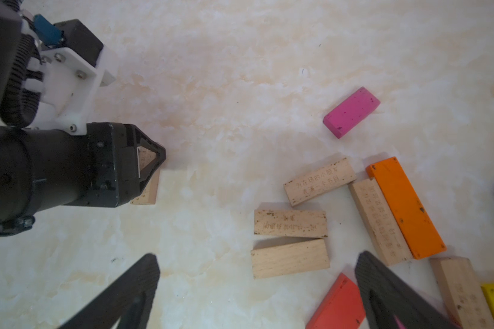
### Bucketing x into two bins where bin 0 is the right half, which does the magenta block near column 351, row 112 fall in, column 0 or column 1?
column 0

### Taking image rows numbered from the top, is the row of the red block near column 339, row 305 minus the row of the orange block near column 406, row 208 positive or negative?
positive

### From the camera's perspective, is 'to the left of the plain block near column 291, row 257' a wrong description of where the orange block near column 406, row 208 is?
yes

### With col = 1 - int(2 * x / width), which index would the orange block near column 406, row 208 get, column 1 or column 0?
column 0

